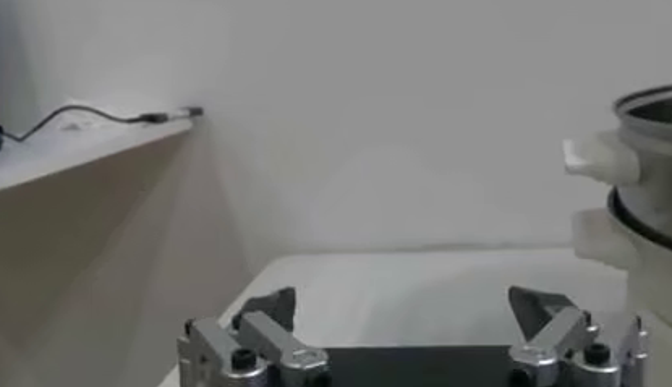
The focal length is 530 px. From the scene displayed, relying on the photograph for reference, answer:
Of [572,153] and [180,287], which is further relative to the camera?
[180,287]

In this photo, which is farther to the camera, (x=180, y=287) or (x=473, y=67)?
(x=180, y=287)

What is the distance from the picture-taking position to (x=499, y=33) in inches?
24.30

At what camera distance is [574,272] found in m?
0.59

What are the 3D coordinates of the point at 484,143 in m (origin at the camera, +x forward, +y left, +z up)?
(0.657, -0.188, 0.063)

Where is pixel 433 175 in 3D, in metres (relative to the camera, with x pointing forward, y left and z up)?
(0.686, -0.127, 0.023)

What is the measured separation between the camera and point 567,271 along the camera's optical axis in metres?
0.60

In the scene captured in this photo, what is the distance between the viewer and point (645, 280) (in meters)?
0.32

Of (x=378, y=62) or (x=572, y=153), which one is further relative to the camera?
(x=378, y=62)

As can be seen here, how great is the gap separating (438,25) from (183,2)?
33.8 centimetres

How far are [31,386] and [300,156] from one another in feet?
2.14

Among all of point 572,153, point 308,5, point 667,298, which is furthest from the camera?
point 308,5

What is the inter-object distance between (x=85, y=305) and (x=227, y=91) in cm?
43.4

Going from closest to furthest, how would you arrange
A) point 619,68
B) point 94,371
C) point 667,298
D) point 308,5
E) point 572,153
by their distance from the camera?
point 667,298 < point 572,153 < point 619,68 < point 308,5 < point 94,371

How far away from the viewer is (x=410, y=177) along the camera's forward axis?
0.69 metres

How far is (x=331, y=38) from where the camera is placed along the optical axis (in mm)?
672

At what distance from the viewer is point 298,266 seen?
71.3 cm

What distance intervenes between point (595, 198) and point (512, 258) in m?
0.13

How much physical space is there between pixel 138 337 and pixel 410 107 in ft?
1.86

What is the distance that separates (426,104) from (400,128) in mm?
46

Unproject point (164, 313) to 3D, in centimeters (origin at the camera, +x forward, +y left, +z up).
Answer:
(85.1, 26.4, -18.4)

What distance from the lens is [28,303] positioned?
91.2 centimetres

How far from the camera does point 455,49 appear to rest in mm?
636
